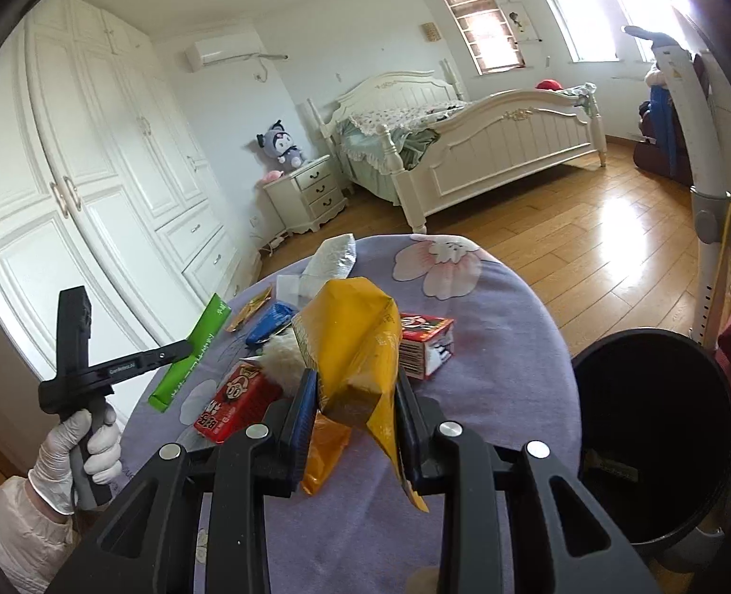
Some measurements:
Operator: Distance from camera: which is greater, pixel (521, 201) or pixel (210, 194)? Tell me briefly.
Robot: In this photo, of pixel (521, 201) and pixel (210, 194), the more distant one is pixel (210, 194).
Operator: Pixel (521, 201) to pixel (210, 194), how far (centimetres)? Tell me briefly.
Robot: As the crow flies, pixel (521, 201) to pixel (210, 194) is 220 cm.
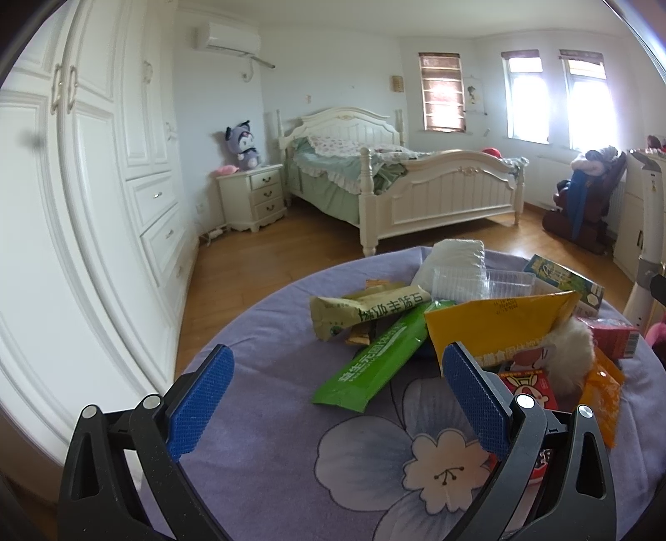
Operator: Distance from camera: which is greater, pixel (167, 341) or pixel (200, 121)? Tell me briefly.
Robot: In this photo, of pixel (167, 341) and pixel (200, 121), the more distant one is pixel (200, 121).
Operator: Pixel (309, 105) to pixel (436, 426), how far (centimetres)? Tell me briefly.
Robot: As the crow flies, pixel (309, 105) to pixel (436, 426) is 361 cm.
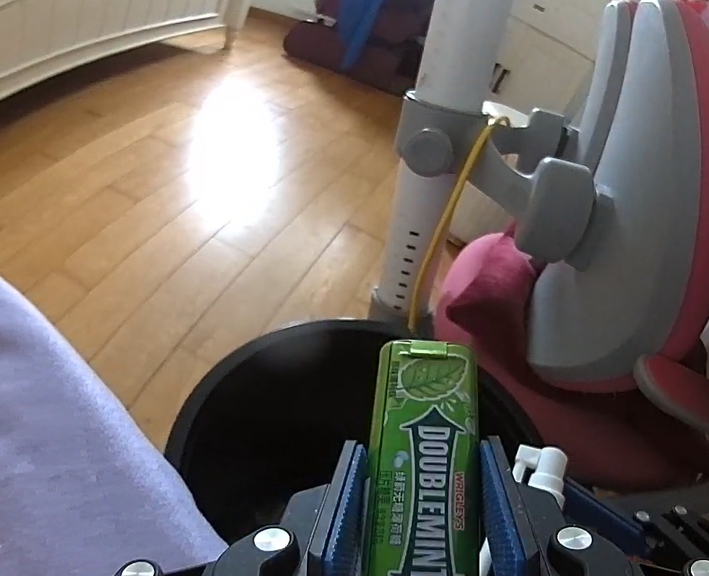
Operator: Distance from camera: which is greater, pixel (260, 104) or pixel (559, 164)? Tell me briefly.
Robot: In this photo, of pixel (260, 104) and pixel (559, 164), the more distant one is pixel (260, 104).
Operator: Pixel (53, 316) to pixel (536, 497), how far (centimetres)? Tell me briefly.
Robot: As the crow flies, pixel (53, 316) to pixel (536, 497) is 92 cm.
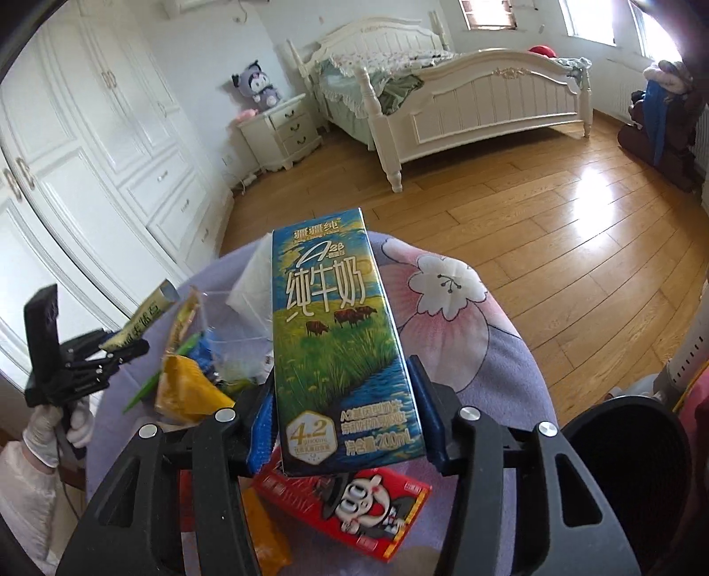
Operator: Distance from camera: which is greater, pixel (500, 226) or pixel (316, 358)? Tell me briefly.
Robot: In this photo, of pixel (500, 226) and pixel (316, 358), the more distant one is pixel (500, 226).
Operator: Pixel (500, 226) to pixel (443, 343), how far (centimetres)? Tell me briefly.
Robot: As the crow flies, pixel (500, 226) to pixel (443, 343) is 102 cm.
